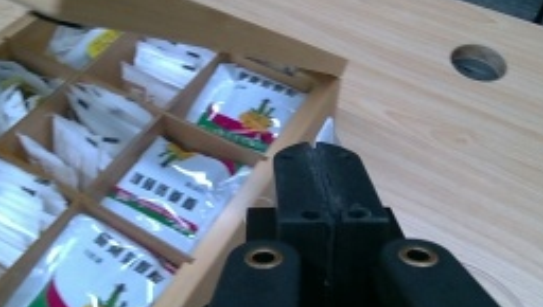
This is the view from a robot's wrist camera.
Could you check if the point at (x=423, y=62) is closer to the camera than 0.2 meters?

Nope

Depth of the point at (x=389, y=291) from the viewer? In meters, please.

0.070 meters

